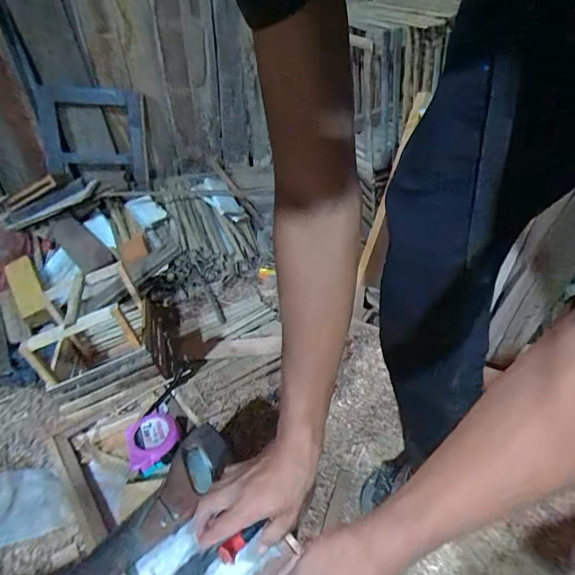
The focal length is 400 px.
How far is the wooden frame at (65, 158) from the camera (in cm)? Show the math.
Opposite edges: (40, 132), (145, 132)
True size ≈ 40.7 cm
Apparent size = 145 - 40 = 105 px
Depth = focal length × true size / apparent size = 400 × 40.7 / 105 = 155.0 cm
